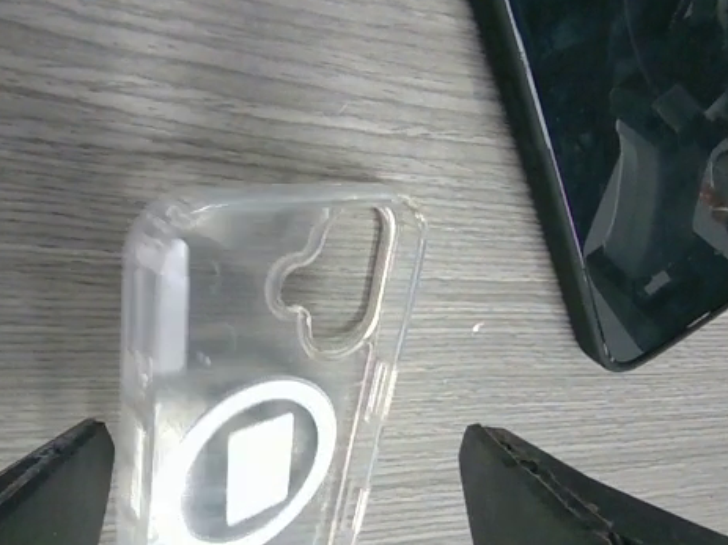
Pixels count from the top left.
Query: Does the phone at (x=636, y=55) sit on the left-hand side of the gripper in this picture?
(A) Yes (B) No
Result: B
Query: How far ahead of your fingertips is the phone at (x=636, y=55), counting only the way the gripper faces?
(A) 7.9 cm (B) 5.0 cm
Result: A
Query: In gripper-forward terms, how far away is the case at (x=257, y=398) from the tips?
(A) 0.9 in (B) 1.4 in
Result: A
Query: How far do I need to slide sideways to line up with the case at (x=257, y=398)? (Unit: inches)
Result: left 0.4 in
